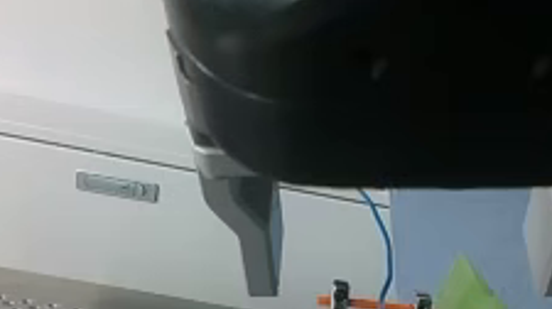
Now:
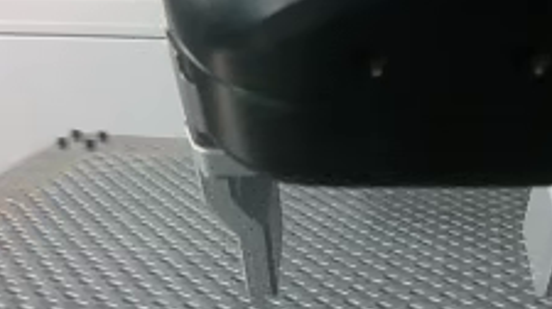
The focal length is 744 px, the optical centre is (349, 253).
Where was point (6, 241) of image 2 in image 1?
out of view
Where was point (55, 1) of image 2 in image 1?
out of view
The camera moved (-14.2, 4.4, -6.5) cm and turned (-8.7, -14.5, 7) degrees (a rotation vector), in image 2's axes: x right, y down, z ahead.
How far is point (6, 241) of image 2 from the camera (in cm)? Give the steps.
In image 1: out of view, so can't triangulate
Depth ≈ 56.0 cm
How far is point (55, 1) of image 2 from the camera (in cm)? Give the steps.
In image 1: out of view, so can't triangulate
Depth ≈ 146.5 cm
